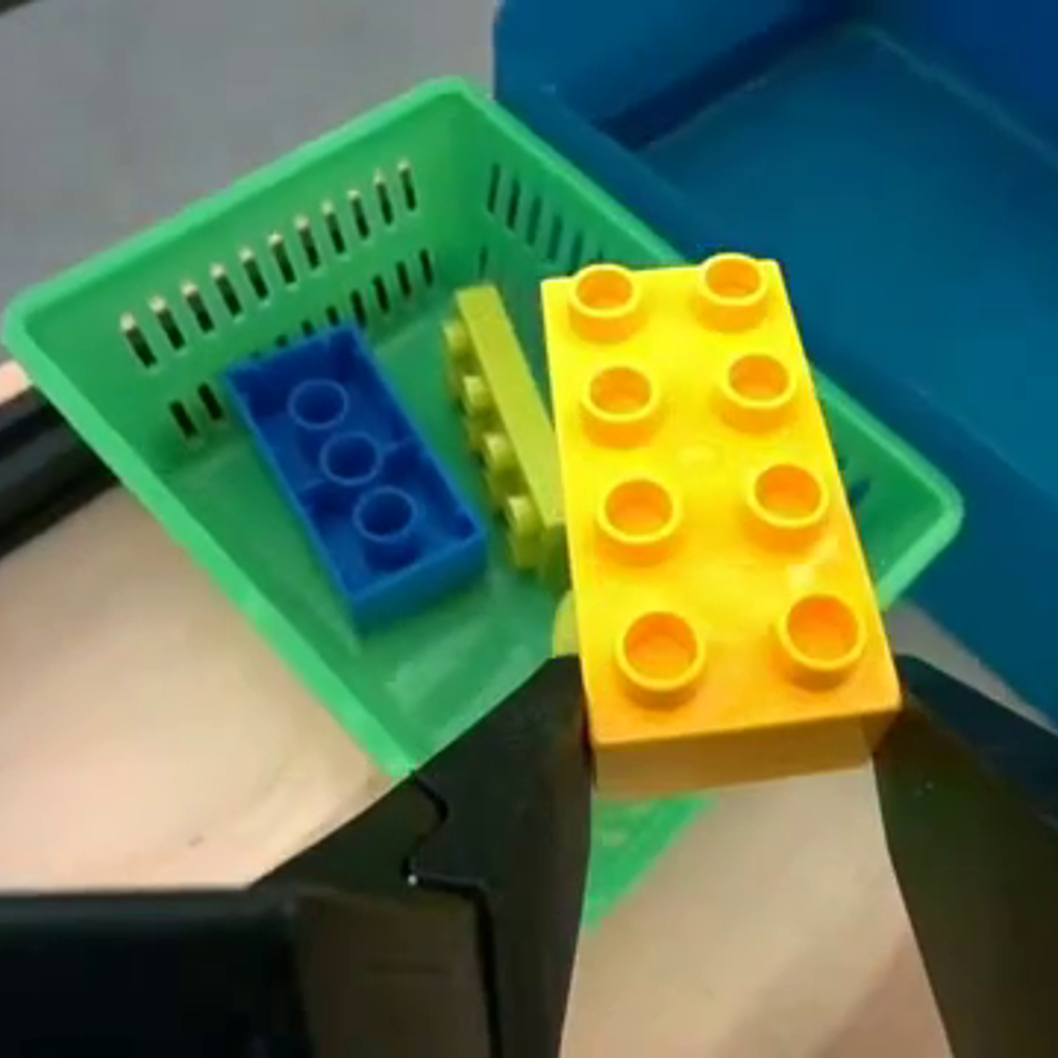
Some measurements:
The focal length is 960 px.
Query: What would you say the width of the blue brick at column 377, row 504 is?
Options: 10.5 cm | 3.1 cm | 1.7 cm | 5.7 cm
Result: 3.1 cm
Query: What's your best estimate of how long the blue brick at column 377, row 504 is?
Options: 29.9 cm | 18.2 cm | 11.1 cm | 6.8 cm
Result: 6.8 cm
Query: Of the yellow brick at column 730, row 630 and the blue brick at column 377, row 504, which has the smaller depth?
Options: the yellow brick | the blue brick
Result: the yellow brick
